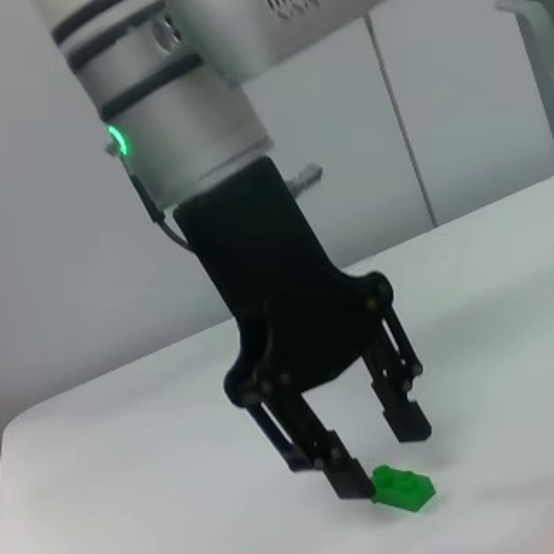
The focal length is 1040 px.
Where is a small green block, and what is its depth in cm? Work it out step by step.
Pixel: (402, 489)
Edge pixels: (372, 482), (433, 497)
Apparent size = sqrt((433 - 372)^2 + (497 - 482)^2) = 63 px
True size: about 3.0 cm
Depth = focal length * true size / apparent size = 1040 * 3.0 / 63 = 49.5 cm
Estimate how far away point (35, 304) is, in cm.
79.2
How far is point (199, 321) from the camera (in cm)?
82.9
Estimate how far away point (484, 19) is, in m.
0.83
